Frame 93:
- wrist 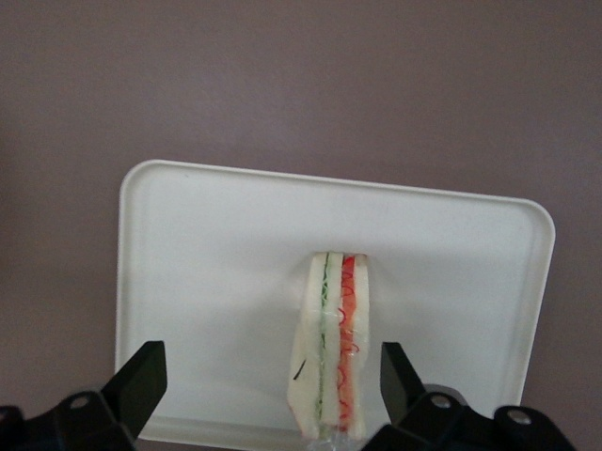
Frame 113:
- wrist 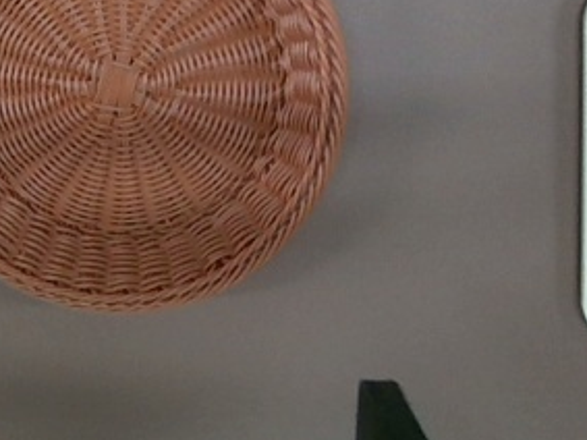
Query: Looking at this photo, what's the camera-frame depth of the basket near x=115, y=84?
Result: 526 millimetres
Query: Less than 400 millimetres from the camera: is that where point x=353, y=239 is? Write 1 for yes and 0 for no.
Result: 0
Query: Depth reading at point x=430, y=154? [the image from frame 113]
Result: 575 millimetres
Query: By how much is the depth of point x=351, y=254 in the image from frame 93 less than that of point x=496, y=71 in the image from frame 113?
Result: 237 millimetres
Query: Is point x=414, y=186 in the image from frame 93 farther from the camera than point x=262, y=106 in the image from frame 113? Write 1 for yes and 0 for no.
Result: 0
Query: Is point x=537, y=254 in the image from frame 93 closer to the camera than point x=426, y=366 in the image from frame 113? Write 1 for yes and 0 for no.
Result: 1
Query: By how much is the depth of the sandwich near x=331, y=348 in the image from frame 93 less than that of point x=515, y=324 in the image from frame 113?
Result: 357 millimetres
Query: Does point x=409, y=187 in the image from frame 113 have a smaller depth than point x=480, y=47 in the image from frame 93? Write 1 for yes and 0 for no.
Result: 0
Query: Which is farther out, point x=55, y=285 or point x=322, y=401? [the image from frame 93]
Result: Point x=55, y=285
